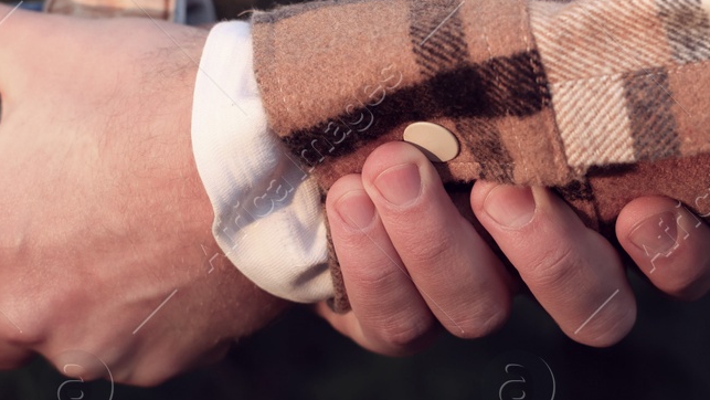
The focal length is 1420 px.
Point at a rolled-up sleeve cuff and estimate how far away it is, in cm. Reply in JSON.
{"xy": [253, 178], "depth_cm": 44.7}
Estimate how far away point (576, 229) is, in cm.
45.4
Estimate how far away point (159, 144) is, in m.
0.459
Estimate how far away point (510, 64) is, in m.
0.423
